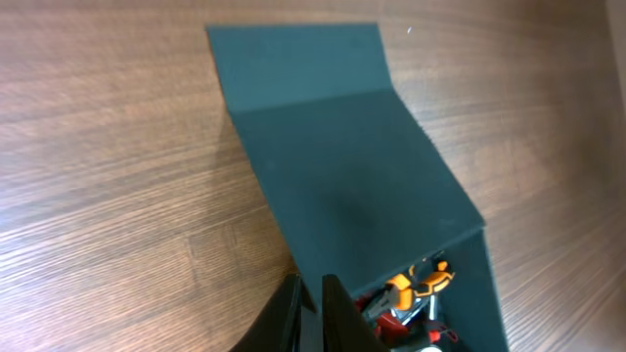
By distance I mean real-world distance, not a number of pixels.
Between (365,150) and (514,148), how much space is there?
0.320 meters

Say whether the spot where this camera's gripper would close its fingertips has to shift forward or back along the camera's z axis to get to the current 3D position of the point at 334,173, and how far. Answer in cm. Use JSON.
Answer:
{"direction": "forward", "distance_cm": 18.6}

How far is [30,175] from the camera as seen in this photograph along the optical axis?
214 mm

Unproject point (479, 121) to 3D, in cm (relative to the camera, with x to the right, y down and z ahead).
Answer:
(23.9, -7.9, 45.3)

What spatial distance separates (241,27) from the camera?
0.294 metres

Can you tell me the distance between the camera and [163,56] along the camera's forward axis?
260 mm

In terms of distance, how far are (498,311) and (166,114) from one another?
1.196 feet

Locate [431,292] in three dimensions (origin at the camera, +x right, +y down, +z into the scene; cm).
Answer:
(12.0, 11.8, 32.1)

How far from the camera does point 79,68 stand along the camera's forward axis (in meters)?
0.232

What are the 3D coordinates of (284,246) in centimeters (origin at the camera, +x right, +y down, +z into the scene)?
(-2.7, 6.5, 29.7)

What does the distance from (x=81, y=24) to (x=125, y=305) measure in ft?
0.696

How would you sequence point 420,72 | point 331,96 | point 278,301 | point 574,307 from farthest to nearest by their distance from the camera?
point 574,307, point 420,72, point 331,96, point 278,301

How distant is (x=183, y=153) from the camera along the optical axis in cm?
26.2

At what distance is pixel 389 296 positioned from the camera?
0.930ft

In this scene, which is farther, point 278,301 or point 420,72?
point 420,72

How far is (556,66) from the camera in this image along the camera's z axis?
1.885 feet

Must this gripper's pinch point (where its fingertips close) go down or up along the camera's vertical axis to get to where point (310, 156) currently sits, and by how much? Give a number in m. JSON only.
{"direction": "up", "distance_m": 0.051}

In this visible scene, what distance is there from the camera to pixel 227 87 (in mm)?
284

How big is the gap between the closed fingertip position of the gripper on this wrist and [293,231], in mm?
147

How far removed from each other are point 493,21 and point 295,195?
1.495ft

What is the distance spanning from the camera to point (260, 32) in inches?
11.91

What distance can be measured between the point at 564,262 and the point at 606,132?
0.325 meters

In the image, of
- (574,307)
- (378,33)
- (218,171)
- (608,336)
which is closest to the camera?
(218,171)

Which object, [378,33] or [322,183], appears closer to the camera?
[322,183]

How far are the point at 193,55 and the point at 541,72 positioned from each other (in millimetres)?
578

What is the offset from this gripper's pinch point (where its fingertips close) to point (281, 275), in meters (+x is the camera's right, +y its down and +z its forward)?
(-0.029, 0.057, 0.198)

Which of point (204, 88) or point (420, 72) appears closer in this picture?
point (204, 88)
